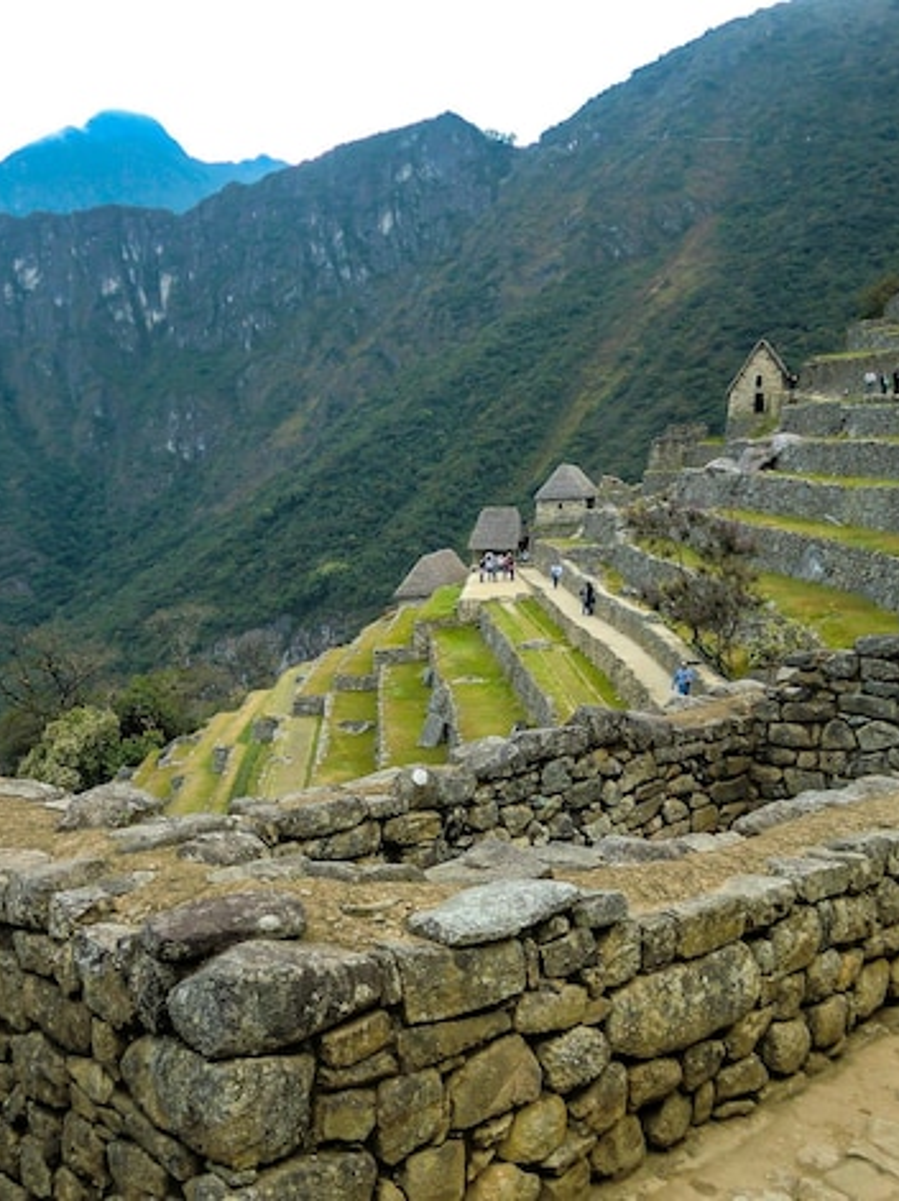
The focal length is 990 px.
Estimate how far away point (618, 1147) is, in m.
3.625
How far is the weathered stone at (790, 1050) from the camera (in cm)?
413.3
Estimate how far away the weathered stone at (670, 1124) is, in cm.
378.1
